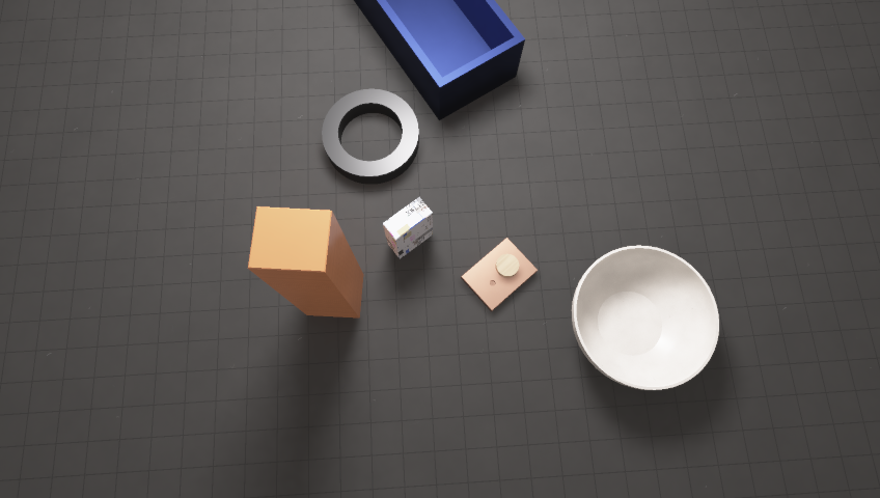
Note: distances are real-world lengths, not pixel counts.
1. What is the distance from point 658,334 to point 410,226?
Approximately 0.299 meters.
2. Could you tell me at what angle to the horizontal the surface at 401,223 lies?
Approximately 0°.
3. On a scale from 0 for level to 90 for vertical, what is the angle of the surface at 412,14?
Approximately 0°.
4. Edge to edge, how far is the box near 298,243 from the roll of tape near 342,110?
Approximately 0.110 meters.
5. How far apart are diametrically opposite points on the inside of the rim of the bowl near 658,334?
Approximately 0.143 meters.
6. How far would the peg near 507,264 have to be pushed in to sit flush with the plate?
Approximately 0.008 meters.
